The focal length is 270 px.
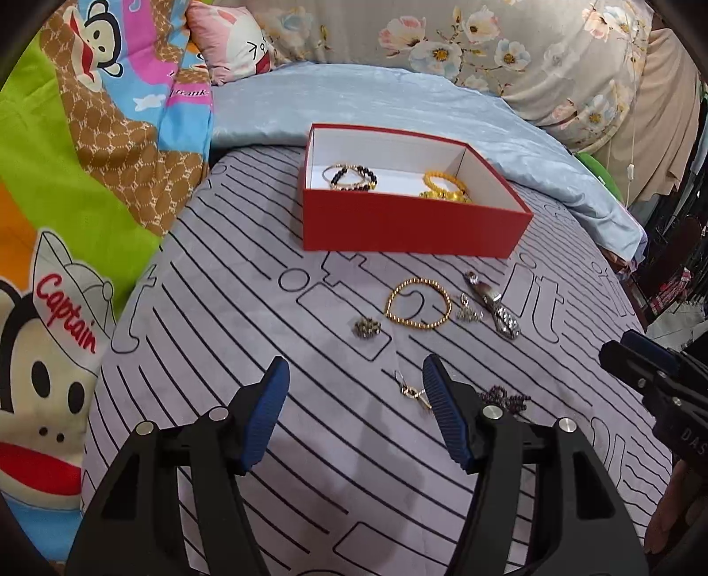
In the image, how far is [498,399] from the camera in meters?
0.17

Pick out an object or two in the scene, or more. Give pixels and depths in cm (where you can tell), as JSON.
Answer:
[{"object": "open red cardboard box", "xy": [411, 226], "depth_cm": 23.1}, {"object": "gold beaded bracelet", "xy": [418, 304]}]

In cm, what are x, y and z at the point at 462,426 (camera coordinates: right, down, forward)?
(3.3, 4.2, 7.1)

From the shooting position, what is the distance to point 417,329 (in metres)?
0.21

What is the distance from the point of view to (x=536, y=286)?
25.6 centimetres

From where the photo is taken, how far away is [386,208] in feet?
0.70

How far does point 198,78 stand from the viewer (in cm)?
40.8

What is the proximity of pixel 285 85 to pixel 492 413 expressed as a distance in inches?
30.95

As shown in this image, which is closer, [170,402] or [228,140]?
[170,402]

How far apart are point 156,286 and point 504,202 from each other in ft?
1.22

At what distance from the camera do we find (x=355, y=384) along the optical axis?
176 millimetres

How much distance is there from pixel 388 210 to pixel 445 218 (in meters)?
0.05

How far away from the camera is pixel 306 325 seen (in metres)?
0.20

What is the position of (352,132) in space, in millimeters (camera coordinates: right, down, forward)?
(-2, -205, 319)

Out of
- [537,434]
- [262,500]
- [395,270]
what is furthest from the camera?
[395,270]

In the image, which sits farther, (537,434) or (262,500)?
(262,500)

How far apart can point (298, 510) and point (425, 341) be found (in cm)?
15.1

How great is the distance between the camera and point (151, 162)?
280 millimetres
